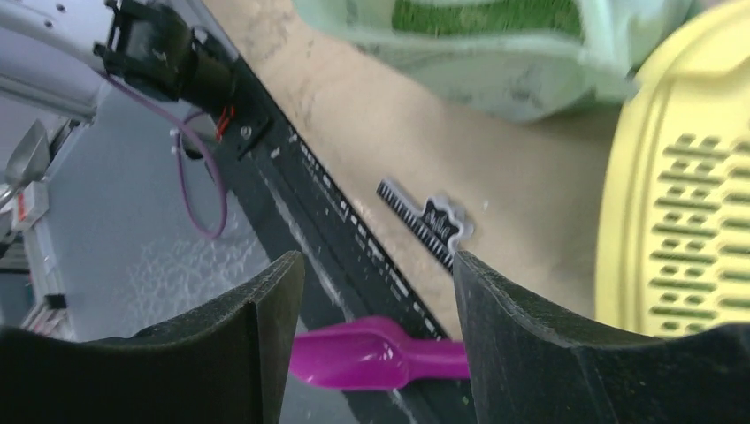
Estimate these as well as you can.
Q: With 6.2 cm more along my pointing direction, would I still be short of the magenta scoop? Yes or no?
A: no
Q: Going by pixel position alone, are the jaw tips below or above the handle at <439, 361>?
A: The jaw tips appear above the handle at <439, 361> in the shot.
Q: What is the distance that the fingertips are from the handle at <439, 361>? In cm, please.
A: Distance from the fingertips to the handle at <439, 361>: 17.1 cm.
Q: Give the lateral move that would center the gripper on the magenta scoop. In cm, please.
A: For the fingers to line up with the magenta scoop, the hand should shift 1.7 cm to the left.
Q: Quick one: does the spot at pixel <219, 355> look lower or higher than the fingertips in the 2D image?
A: In the 2D image, the spot at pixel <219, 355> appears lower than the fingertips.
